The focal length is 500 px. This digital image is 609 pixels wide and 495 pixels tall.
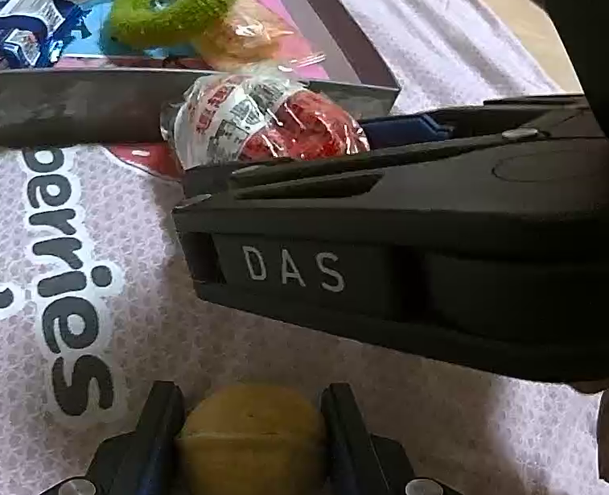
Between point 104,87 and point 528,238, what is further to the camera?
point 104,87

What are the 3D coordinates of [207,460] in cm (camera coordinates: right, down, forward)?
(-2.0, 4.5, 9.7)

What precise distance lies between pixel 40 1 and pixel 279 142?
0.143 metres

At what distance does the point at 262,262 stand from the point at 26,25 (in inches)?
6.82

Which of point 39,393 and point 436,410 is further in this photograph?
point 436,410

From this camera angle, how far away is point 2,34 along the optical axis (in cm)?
16.5

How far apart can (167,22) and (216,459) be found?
0.186m

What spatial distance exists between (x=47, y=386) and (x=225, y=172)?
0.259 ft

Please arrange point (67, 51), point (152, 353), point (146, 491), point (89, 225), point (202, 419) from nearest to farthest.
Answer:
point (146, 491) → point (202, 419) → point (152, 353) → point (89, 225) → point (67, 51)

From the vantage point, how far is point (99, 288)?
0.449 feet

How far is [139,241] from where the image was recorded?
15.4cm

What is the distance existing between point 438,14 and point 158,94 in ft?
1.033

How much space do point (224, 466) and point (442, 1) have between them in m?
0.473

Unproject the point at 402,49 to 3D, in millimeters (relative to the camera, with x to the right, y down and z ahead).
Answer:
(69, -135, 318)

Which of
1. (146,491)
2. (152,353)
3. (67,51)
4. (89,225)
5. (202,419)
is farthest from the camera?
(67,51)

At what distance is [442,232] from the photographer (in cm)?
5.4

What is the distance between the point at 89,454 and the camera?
0.339ft

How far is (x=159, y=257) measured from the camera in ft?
0.497

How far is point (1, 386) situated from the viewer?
10.6cm

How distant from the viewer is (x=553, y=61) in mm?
489

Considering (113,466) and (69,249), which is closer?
(113,466)

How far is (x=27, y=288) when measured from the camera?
12.9cm

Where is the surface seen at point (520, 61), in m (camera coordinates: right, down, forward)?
(0.203, -0.172, 0.409)
